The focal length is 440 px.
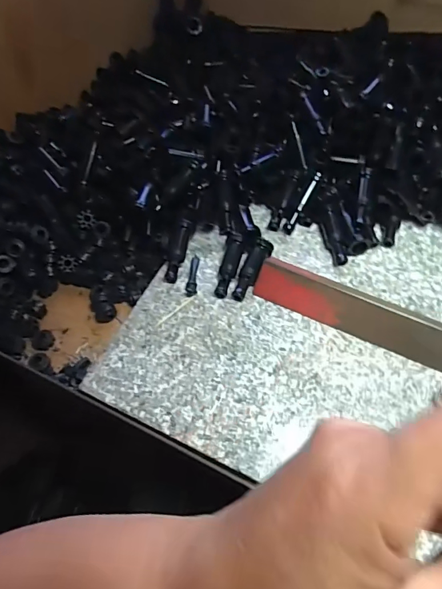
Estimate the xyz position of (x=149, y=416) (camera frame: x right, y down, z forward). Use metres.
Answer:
(-0.060, 0.102, 0.363)

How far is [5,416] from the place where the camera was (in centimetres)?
115.6

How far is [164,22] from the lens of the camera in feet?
2.29

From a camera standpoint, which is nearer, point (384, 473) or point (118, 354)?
point (384, 473)

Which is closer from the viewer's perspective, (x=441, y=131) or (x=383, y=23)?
(x=441, y=131)

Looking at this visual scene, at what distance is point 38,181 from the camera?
1.561 ft

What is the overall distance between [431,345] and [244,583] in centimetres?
31.6

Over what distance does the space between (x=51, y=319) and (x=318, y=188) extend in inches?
12.32

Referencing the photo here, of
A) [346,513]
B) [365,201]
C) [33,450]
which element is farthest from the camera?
[33,450]

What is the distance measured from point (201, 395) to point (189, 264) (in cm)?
14.2

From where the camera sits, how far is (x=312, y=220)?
473 millimetres

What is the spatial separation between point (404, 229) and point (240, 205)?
180 millimetres

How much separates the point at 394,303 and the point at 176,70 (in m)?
0.47

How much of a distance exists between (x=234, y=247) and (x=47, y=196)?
0.21 meters

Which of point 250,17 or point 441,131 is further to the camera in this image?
point 250,17

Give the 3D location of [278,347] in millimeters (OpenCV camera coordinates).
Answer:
(52, 48, 397)

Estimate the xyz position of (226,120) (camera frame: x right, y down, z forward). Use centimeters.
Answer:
(0.6, -19.4, 48.5)

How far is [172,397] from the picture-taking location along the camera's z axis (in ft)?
1.22

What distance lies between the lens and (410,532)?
0.10m

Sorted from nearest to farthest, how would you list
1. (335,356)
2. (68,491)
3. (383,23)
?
(335,356) → (383,23) → (68,491)

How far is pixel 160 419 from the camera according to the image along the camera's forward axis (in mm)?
362

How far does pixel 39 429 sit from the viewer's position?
1204 millimetres

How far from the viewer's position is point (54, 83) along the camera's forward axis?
0.57 metres
